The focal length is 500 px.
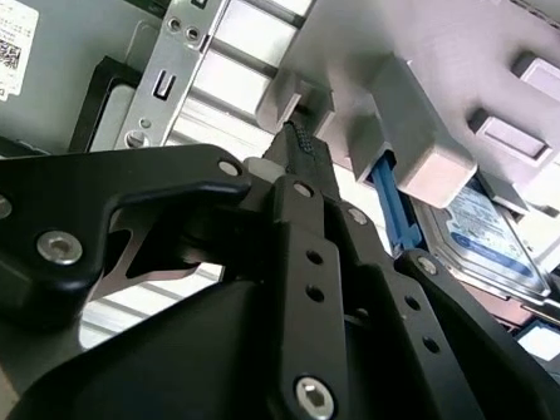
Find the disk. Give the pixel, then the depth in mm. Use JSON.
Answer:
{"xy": [491, 236], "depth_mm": 310}

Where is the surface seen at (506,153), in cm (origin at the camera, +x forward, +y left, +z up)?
(37.7, -17.0, 4.3)

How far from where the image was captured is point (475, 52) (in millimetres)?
336

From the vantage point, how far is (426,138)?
23.1 centimetres

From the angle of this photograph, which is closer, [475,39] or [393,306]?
[393,306]

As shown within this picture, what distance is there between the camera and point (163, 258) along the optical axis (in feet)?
0.357

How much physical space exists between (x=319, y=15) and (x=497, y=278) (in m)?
0.196

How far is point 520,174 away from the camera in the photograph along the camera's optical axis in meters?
0.389

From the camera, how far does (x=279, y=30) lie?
33.5 cm

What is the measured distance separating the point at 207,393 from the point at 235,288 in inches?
0.94

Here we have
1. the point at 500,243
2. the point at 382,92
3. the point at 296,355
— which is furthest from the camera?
the point at 382,92

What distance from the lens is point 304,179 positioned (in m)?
0.128

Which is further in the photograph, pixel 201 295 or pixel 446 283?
pixel 446 283

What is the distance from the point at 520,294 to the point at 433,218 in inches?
2.33

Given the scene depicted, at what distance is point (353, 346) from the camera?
0.089 metres

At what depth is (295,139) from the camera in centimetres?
15.4

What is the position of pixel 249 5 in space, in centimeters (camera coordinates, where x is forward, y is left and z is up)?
(32.5, 2.1, 13.7)

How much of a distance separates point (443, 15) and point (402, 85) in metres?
0.064
